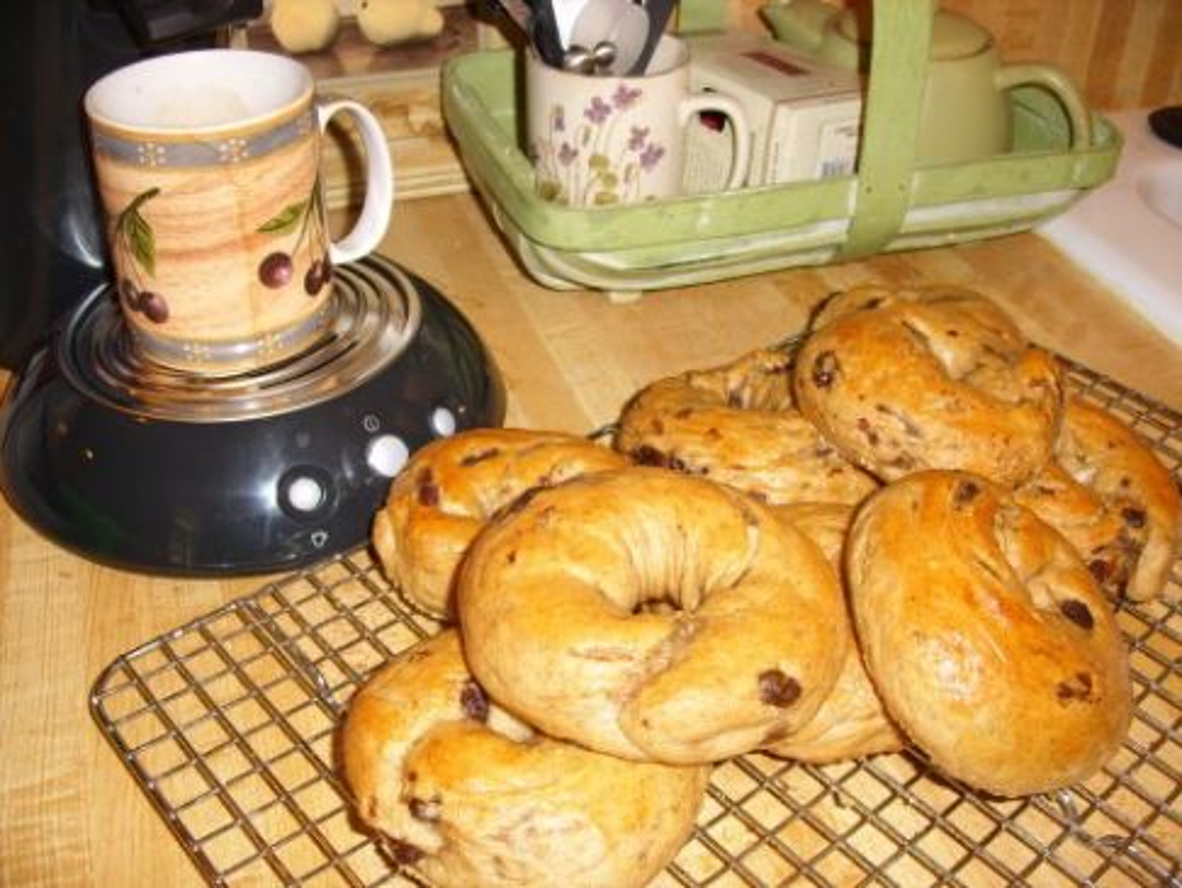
Question: Need the closer of the white box seen at x=784, y=105 and the bagel seen at x=653, y=619 to the camera.
Answer: The bagel

Question: What distance separates the bagel seen at x=653, y=619 from the white box seen at x=784, y=105 (meters)?
Answer: 0.323 meters

Question: Calculate the distance from the ceramic coffee mug seen at x=224, y=205 to the mug handle seen at x=373, y=183. Report lengths in meters.
Answer: 0.084 meters

Question: What distance is the mug handle seen at x=373, y=183 from the camera at (meters)?
Answer: 0.651 meters

Question: Given the ceramic coffee mug seen at x=224, y=205 and the spot at x=631, y=217, return the one farther from the camera.
Answer: The spot at x=631, y=217

Question: Farther one, the spot at x=341, y=10 or the spot at x=134, y=407?
Answer: The spot at x=341, y=10

Question: How far back from the lens is the spot at x=1117, y=468 (meters)?
Answer: 0.617 meters

